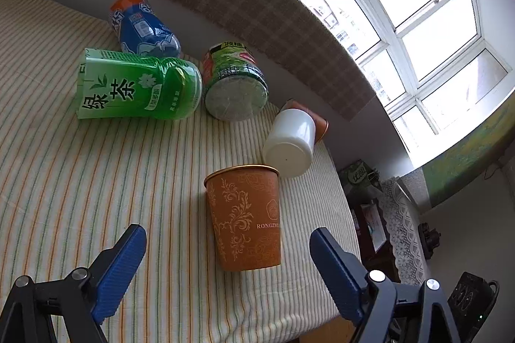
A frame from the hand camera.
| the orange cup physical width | 5.9 centimeters |
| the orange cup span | 8.6 centimeters |
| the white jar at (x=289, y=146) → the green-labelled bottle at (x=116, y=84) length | 22.0 centimeters |
